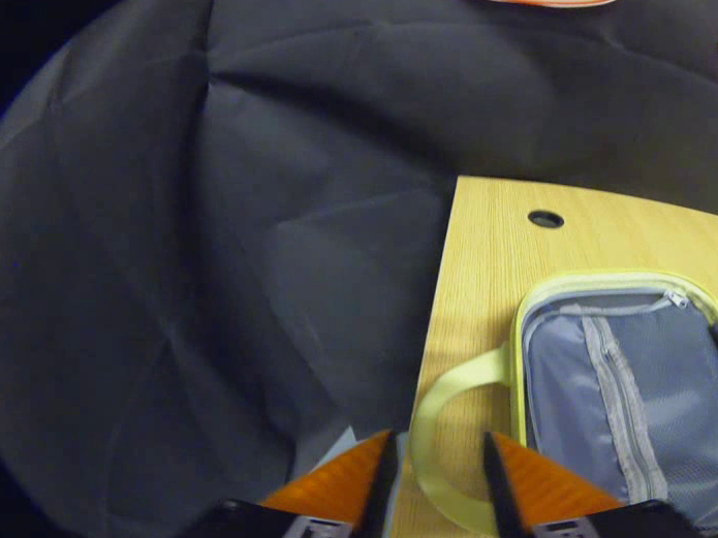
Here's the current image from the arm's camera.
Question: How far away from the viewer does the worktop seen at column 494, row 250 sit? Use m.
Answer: Roughly 0.387 m.

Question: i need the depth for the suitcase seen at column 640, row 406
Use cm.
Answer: Estimated at 15.8 cm.

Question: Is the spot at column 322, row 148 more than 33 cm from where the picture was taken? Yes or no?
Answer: yes

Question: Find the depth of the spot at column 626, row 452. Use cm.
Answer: Its depth is about 13.6 cm.

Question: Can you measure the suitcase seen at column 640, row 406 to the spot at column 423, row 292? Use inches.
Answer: Around 19.3 in.

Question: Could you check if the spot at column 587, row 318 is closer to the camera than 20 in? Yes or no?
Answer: yes

